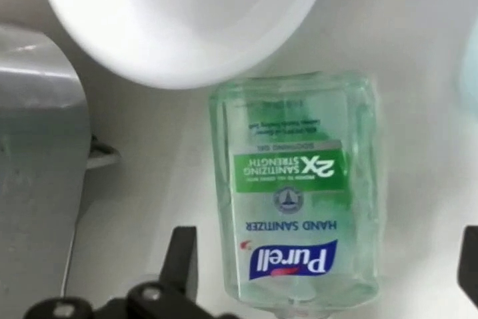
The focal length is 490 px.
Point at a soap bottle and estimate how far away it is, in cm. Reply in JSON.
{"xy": [295, 123], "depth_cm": 20.2}
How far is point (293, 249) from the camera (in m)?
0.209
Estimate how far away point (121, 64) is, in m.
0.227
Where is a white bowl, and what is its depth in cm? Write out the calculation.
Pixel: (179, 11)
Edge pixels: (57, 15), (305, 15)
Size in the image = 305 − 57 = 248 px
Real size ≈ 11.6 cm
Distance from the camera = focal length × real size / size in the image = 490 × 11.6 / 248 = 22.9 cm
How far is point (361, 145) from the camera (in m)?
0.201
